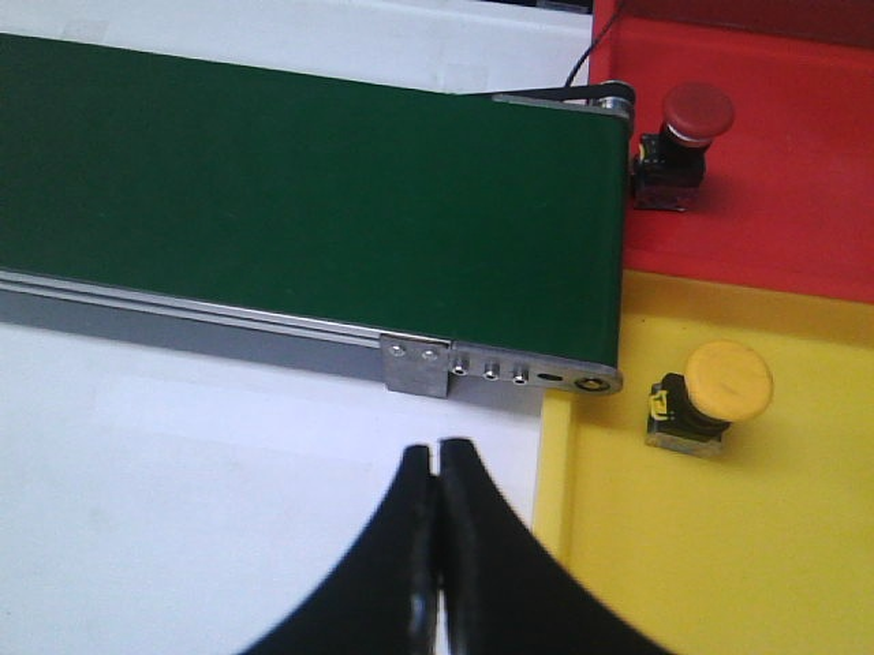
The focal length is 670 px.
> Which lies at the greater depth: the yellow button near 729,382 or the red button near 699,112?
red button
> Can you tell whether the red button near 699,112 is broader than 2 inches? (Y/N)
N
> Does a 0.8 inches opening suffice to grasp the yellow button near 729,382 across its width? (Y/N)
N
